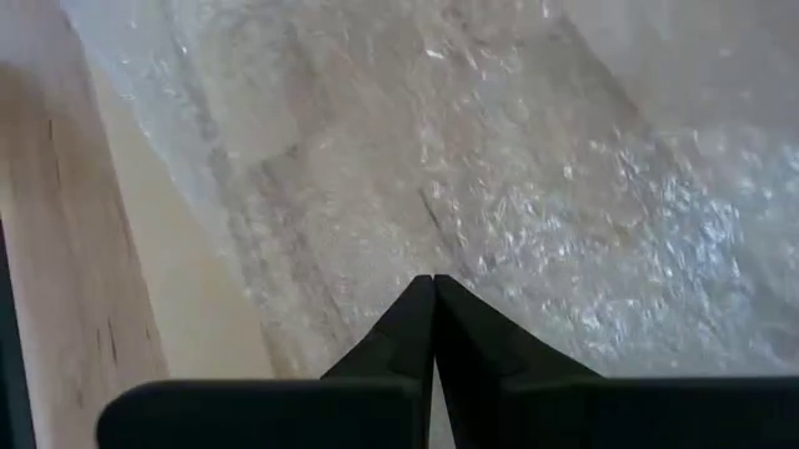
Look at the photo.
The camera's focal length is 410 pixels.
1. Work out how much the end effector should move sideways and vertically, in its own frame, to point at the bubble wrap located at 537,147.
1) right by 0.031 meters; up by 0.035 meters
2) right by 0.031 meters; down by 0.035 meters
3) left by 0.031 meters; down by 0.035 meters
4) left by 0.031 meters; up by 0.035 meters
1
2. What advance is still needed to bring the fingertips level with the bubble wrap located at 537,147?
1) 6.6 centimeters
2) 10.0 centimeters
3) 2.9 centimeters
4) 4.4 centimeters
3
